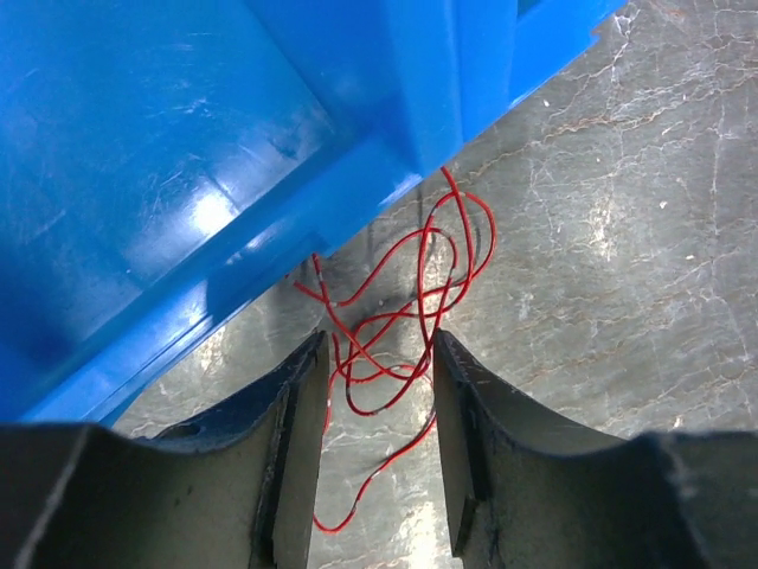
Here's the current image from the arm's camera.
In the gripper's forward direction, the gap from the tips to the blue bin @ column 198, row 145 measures 46 mm.
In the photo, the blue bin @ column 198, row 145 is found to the left of the gripper.
